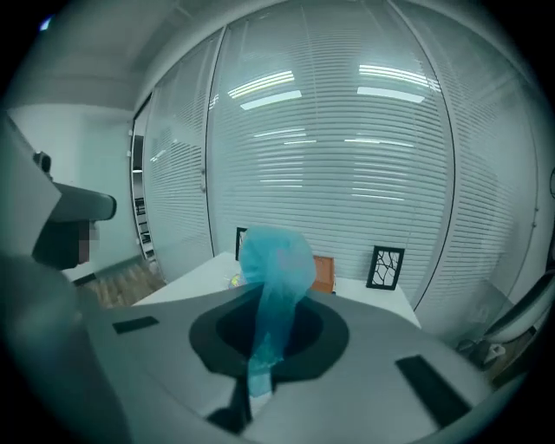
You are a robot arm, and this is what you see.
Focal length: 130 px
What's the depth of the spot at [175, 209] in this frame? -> approximately 80.3 centimeters
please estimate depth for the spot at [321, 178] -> approximately 42.3 centimeters
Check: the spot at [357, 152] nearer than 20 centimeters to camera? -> no
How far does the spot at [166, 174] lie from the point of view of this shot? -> approximately 78.9 centimeters
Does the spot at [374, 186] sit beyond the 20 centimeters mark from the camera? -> yes
